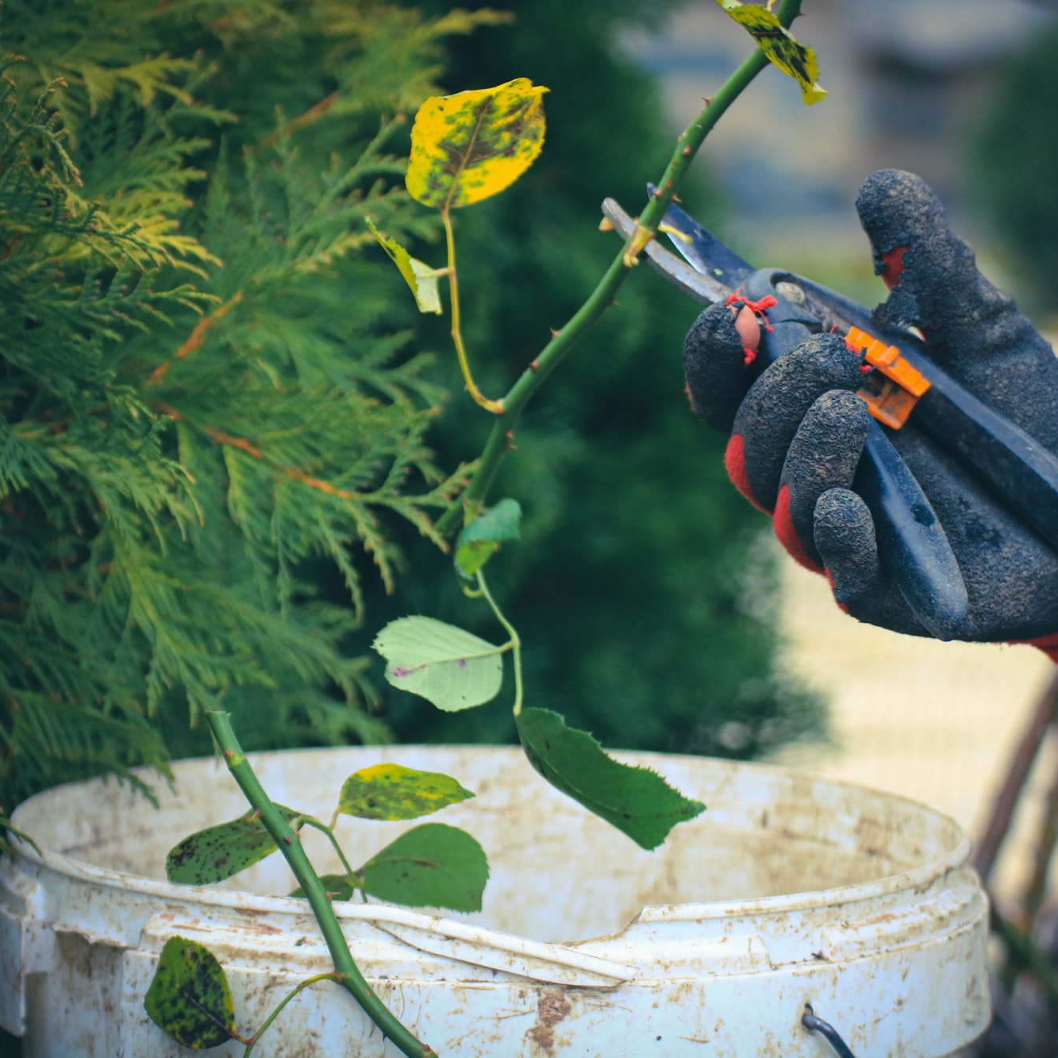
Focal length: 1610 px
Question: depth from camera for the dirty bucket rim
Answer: 44.0 centimetres

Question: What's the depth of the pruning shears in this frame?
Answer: 52.1 centimetres

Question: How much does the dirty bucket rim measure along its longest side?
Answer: 26.7 centimetres

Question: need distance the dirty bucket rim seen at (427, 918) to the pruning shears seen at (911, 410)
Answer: 22.0 centimetres

